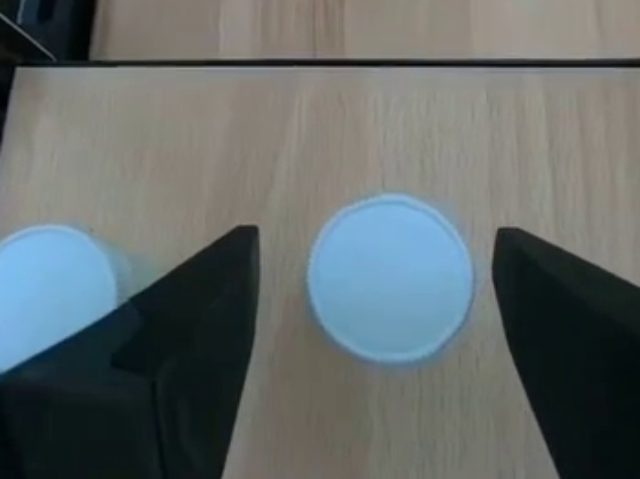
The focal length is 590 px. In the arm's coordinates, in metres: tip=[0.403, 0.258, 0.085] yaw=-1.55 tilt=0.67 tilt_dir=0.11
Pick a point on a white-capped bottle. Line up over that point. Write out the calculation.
White-capped bottle: pixel (390, 276)
Going straight down, the gripper lands at: (377, 254)
Offset right in the image ≈ 0.002 m
Offset up in the image ≈ -0.006 m
Image right, in the arm's axes = (cos(yaw), sin(yaw)) = (cos(-1.55), sin(-1.55)) = (0.021, -1.000)
Image up, in the arm's axes = (-sin(yaw), cos(yaw)) = (1.000, 0.021)
Move = offset right × image right + offset up × image up = 0.002 × (0.021, -1.000) + (-0.006) × (1.000, 0.021) = (-0.006, -0.002) m
Target = tip + move = (0.403, 0.258) + (-0.006, -0.002) = (0.397, 0.256) m
Distance to move = √((-0.006)² + (-0.002)²) = 0.006 m
Lined up before moving (within 0.02 m)? 0.006 < 0.02, so yes
